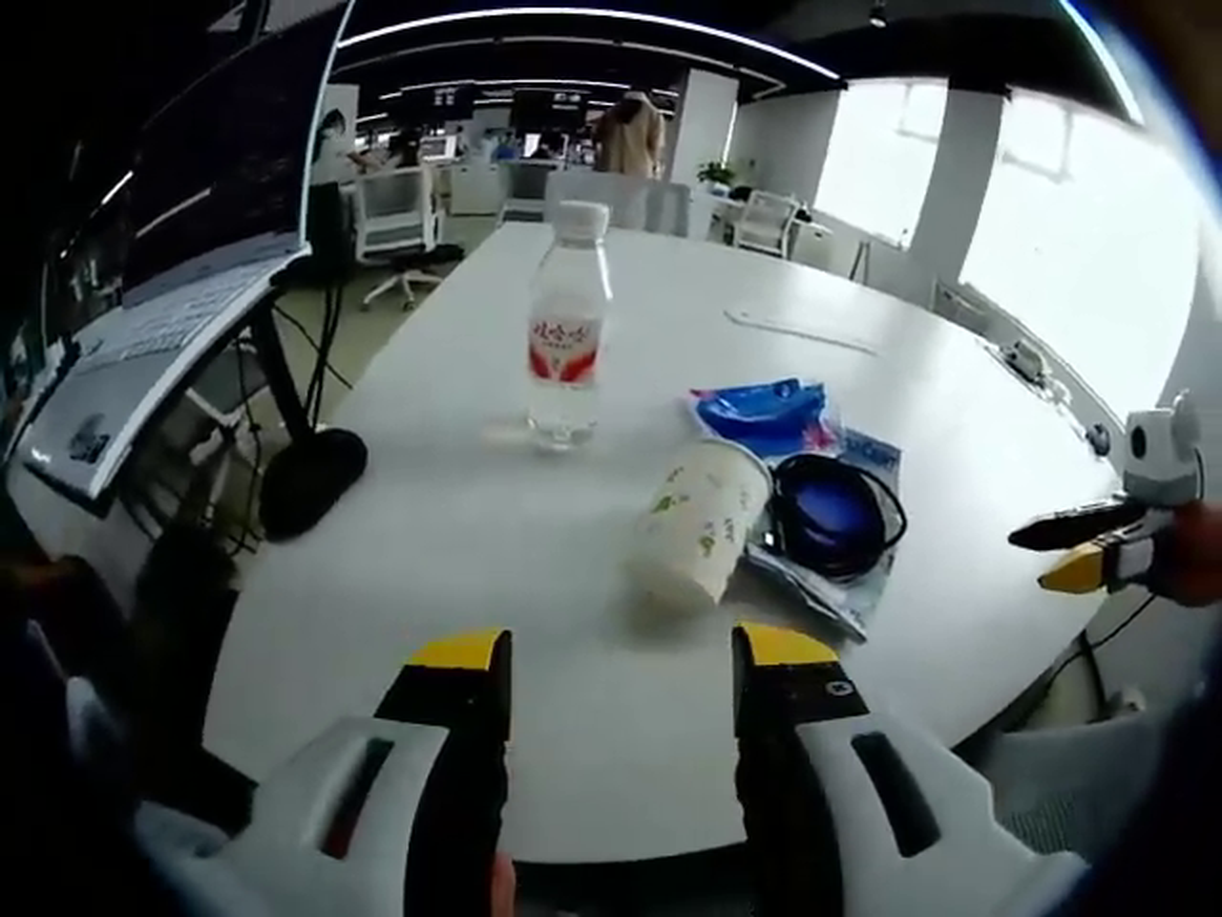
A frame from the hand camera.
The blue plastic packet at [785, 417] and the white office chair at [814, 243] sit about 345.9cm from each other.
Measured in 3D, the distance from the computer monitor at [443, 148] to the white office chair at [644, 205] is 255.8cm.
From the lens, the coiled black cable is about 23.5cm away.
